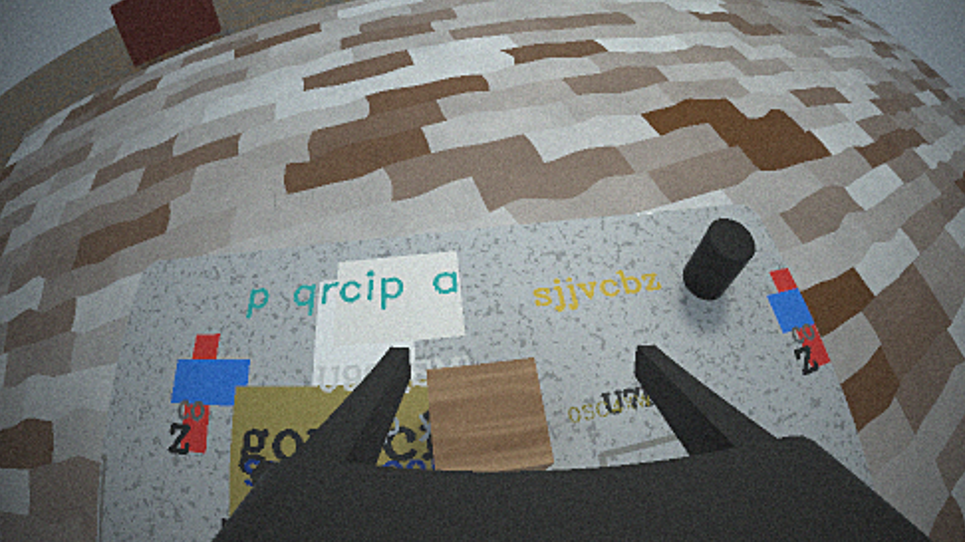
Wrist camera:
The approach-axis offset between the TCP and the cylinder is seventy-two millimetres.
The block lies roughly thirty-four millimetres from the fingertips.
The distance from the fingertips to the surface at column 269, row 386 is one hundred fifty-one millimetres.
Getting the TCP in line with the cylinder takes one hundred nine millimetres right and twenty-two millimetres up.
